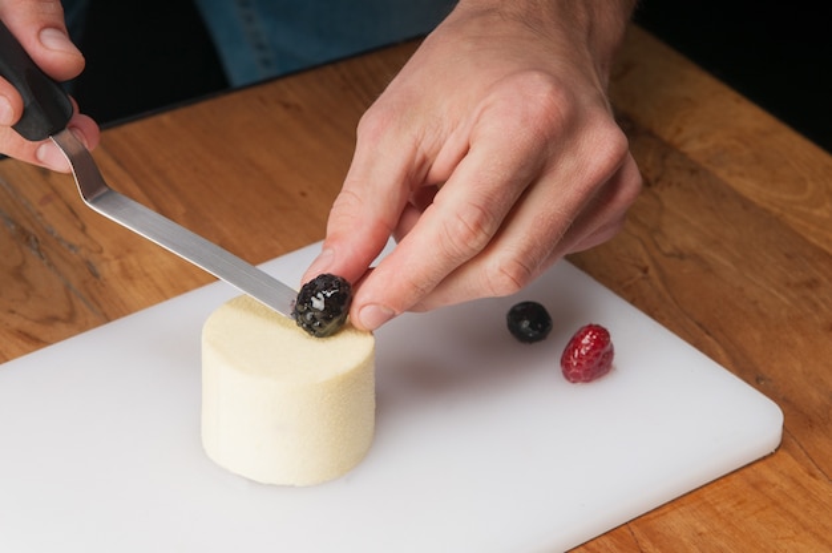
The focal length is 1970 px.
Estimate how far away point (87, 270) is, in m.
0.78
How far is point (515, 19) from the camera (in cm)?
72.7
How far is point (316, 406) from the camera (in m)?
0.66
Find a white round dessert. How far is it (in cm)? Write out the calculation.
Pixel: (285, 396)
Endpoints: (202, 330), (363, 457)
Span in the image = sqrt((363 - 202)**2 + (457 - 330)**2) = 205 px
True span ~ 7.0 cm
Depth = focal length * true span / span in the image = 1970 * 7.0 / 205 = 67.3 cm
